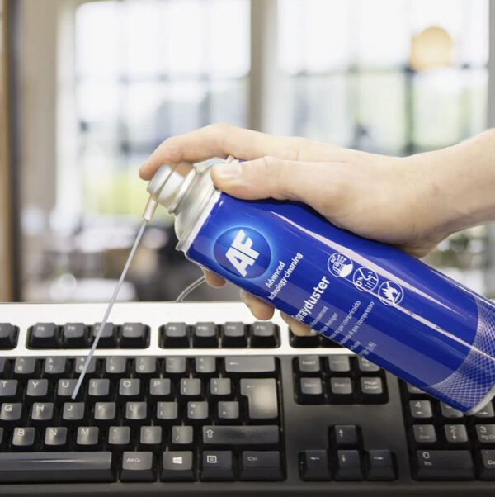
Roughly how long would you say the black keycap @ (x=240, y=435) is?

0.045 m

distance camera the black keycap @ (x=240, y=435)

0.668 m

